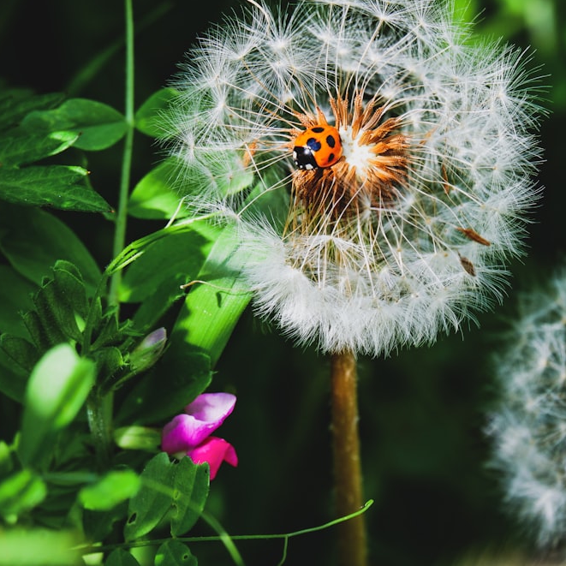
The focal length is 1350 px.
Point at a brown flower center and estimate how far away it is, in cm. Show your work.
Position in the image: (357, 163)
Edges: (320, 219), (386, 107)
Size in pixels = √((386 − 320)² + (219 − 107)²) = 130 px
Physical size ≈ 1.6 cm
Depth = focal length × physical size ÷ size in pixels = 1350 × 1.6 ÷ 130 = 16.6 cm
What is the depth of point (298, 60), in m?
0.168
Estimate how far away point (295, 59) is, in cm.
16.8
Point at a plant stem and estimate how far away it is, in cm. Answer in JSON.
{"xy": [129, 133], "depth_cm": 17.0}
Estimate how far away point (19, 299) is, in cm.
16.0
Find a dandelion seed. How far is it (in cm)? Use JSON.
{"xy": [378, 164], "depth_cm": 16.4}
